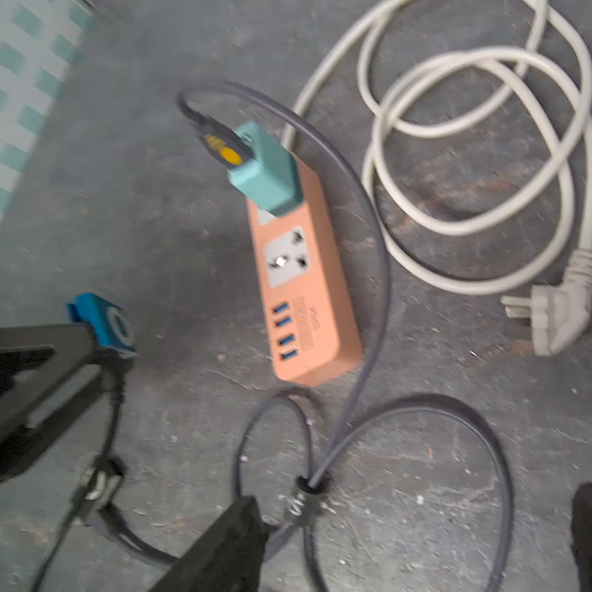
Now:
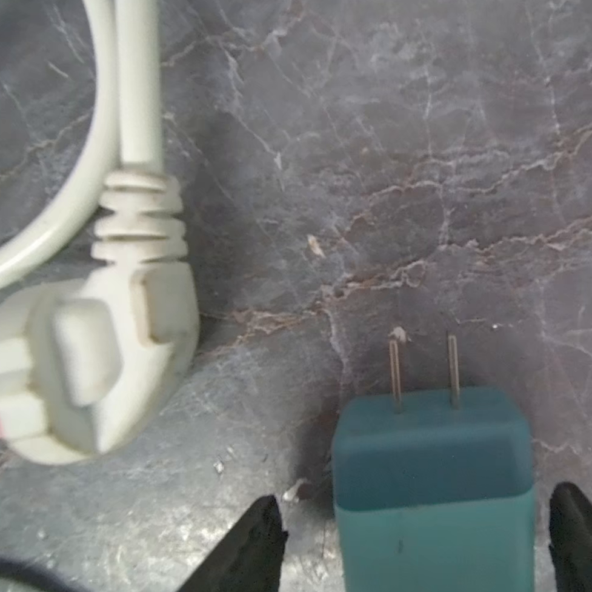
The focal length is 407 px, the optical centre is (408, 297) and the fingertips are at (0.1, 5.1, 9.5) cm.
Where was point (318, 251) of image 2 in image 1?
out of view
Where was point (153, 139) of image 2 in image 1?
out of view
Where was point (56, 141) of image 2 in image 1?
[532, 241]
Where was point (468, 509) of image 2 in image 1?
out of view
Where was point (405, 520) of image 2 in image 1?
out of view
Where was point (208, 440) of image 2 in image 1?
[571, 376]
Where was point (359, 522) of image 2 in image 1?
out of view
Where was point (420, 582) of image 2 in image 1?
out of view
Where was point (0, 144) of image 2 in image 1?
[511, 240]
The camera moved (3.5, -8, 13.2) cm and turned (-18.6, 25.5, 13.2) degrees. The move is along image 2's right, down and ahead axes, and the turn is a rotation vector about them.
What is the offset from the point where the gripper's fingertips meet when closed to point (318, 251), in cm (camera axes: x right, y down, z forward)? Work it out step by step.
Match in image 1: out of view, so can't triangulate
Depth by eye: about 10.4 cm
Right of the camera = (x - centre x) * depth / focal length = (318 - 408) * 10.4 / 407 = -2.3 cm
Down from the camera = (y - centre y) * depth / focal length = (251 - 297) * 10.4 / 407 = -1.2 cm
Offset = (right, down, depth) - fingertips = (-2.3, -1.2, 10.4) - (0.1, 5.1, 9.5) = (-2.4, -6.3, 0.9) cm
If I closed now, would that point be between the fingertips? no
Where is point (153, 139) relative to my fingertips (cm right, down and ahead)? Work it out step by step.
Match in image 1: out of view, so can't triangulate
Depth by eye: about 8.1 cm
Right of the camera: about -5.1 cm
Down from the camera: about -2.9 cm
Offset = (right, down, depth) - fingertips = (-5.1, -2.9, 8.1) - (0.1, 5.1, 9.5) = (-5.2, -8.0, -1.4) cm
If I closed now, would that point be between the fingertips? no
